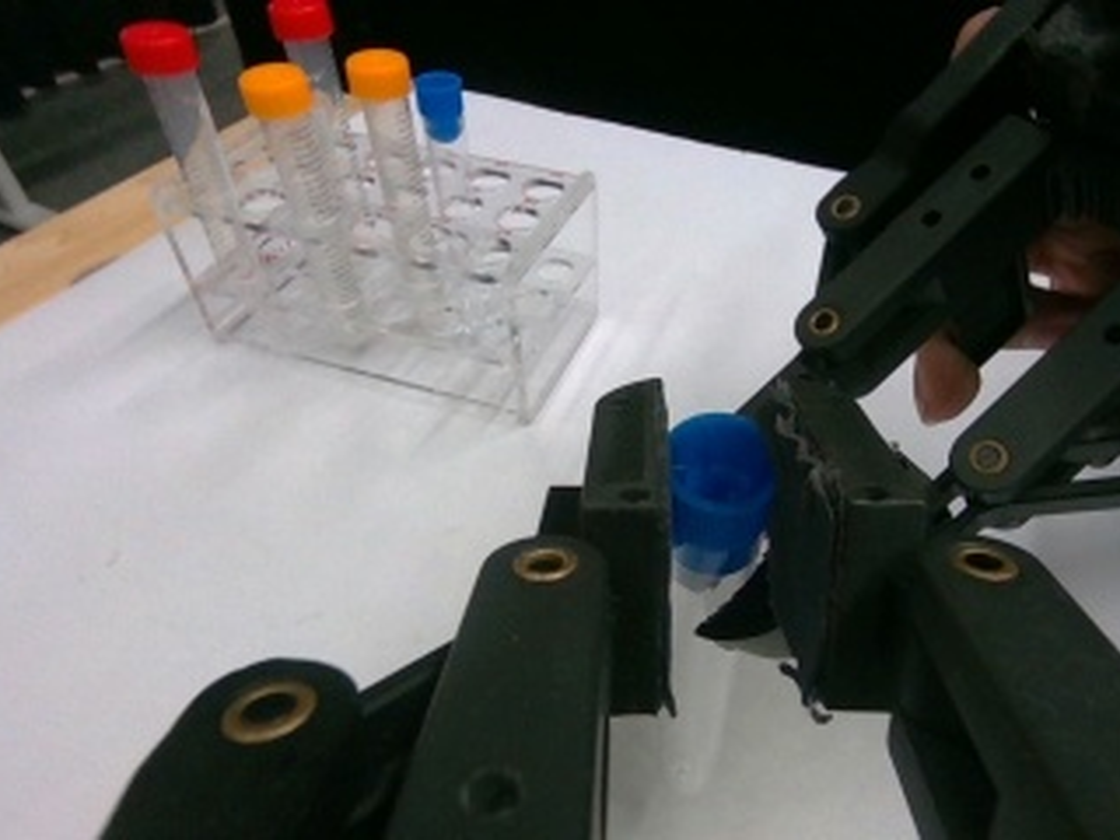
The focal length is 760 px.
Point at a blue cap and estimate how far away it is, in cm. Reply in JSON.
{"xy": [722, 481], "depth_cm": 9.6}
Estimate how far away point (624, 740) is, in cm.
22.3
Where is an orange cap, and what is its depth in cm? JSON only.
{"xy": [274, 82], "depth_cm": 24.9}
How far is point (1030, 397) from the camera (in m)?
0.104
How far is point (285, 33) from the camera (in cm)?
28.4
